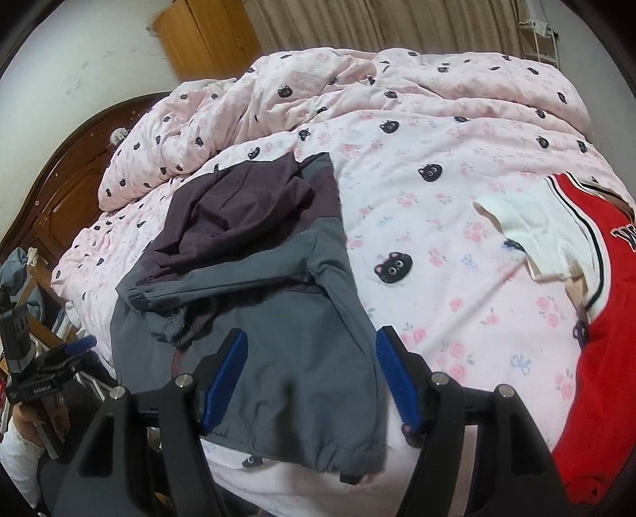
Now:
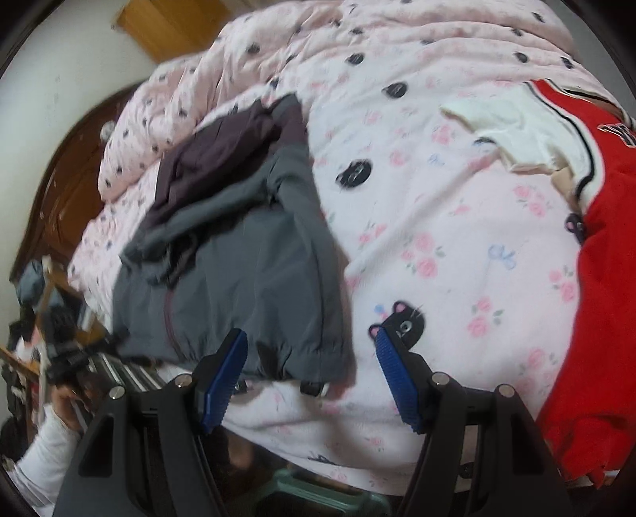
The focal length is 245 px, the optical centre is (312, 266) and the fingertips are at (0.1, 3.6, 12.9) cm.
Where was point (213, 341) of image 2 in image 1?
[234, 417]
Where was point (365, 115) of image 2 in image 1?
[400, 195]
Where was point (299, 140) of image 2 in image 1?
[335, 213]
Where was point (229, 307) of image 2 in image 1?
[256, 389]
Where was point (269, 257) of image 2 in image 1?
[315, 353]
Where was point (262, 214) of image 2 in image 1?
[299, 297]
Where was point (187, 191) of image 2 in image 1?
[211, 247]
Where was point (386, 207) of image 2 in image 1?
[424, 309]
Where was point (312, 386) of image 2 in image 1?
[354, 478]
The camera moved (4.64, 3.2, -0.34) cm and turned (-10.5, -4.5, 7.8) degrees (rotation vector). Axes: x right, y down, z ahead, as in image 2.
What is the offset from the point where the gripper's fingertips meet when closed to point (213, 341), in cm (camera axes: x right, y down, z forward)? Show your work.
In image 1: (234, 417)
Lens distortion: noticeable, but triangulation still works here
Without the rotation = (234, 417) rotated by (10.5, 4.5, -7.8) degrees = (277, 366)
Disparity in x = 277 - 213 = 64 px
Pixels from centre = 277 - 312 = -35 px
Depth = (focal length * move right - pixels from centre * move ahead) / disparity = (245 * 4.64 - (-35) * (-0.34)) / 64 = (1136.8 - 11.9) / 64 = 1124.9 / 64 = 17.6 cm
Right of the camera: about -7.9 cm
Down from the camera: about 6.0 cm
From the fingertips = (right, down, depth) - fingertips = (-7.9, 6.0, 17.6) - (0.1, 3.6, 12.9) = (-8.0, 2.4, 4.7) cm
Between the fingers? no
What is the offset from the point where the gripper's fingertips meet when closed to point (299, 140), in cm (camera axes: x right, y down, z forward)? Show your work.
In image 1: (335, 213)
Lens distortion: small
Without the rotation = (335, 213) rotated by (10.5, 4.5, -7.8) degrees = (345, 159)
Disparity in x = 345 - 299 = 46 px
Pixels from centre = 345 - 312 = 33 px
Depth = (focal length * move right - pixels from centre * move ahead) / disparity = (245 * 4.64 - 33 * (-0.34)) / 46 = (1136.8 - (-11.22)) / 46 = 1148.02 / 46 = 25.0 cm
Right of the camera: about -1.4 cm
Down from the camera: about -14.2 cm
From the fingertips = (right, down, depth) - fingertips = (-1.4, -14.2, 25.0) - (0.1, 3.6, 12.9) = (-1.5, -17.8, 12.1) cm
Between the fingers? no
